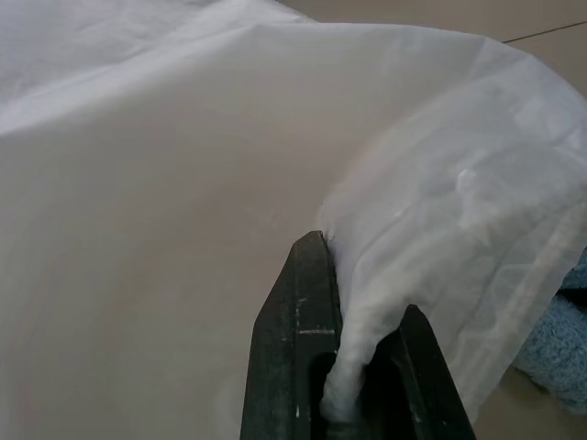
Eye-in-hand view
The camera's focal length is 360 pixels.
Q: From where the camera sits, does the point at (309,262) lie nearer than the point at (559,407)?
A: yep
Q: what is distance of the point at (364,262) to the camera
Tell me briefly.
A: Looks like 72mm.
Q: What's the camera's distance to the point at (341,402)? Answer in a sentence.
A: The point at (341,402) sits about 59mm away.
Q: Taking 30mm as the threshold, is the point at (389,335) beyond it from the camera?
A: yep
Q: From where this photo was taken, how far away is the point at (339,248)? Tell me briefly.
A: Close to 77mm.
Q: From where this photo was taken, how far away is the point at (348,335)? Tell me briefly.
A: Roughly 61mm.
